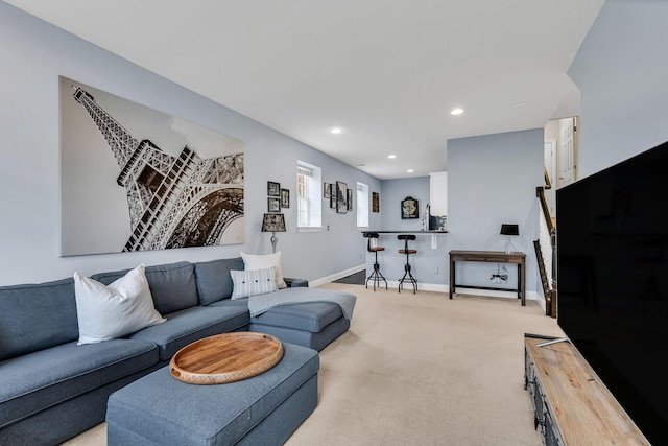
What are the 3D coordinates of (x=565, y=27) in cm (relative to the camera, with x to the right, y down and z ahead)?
(174, -147, 237)

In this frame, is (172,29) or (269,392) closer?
(269,392)

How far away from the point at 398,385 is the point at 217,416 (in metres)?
1.41

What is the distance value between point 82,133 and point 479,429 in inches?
138

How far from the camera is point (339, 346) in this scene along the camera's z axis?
306 cm

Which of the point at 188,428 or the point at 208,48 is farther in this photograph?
the point at 208,48

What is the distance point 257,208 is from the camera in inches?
173

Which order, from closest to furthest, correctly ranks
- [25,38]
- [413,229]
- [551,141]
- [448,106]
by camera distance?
[25,38], [448,106], [551,141], [413,229]

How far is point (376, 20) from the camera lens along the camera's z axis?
2.29 metres

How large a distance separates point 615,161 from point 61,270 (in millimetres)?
3961

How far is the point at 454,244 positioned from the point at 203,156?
4169 mm

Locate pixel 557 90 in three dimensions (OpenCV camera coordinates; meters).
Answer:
(2.46, -1.46, 3.45)

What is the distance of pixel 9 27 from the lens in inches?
84.4

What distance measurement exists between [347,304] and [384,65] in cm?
235

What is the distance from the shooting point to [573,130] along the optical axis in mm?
5316

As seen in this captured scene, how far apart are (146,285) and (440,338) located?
2.79m

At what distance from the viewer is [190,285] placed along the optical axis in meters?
3.06

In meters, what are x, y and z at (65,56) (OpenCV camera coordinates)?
(-2.09, -1.29, 2.44)

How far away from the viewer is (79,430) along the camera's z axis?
5.74 ft

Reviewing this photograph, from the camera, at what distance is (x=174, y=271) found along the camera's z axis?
118 inches

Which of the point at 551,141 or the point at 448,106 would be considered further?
the point at 551,141

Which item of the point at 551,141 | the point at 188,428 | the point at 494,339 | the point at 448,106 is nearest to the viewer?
the point at 188,428

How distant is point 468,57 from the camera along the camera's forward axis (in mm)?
2789
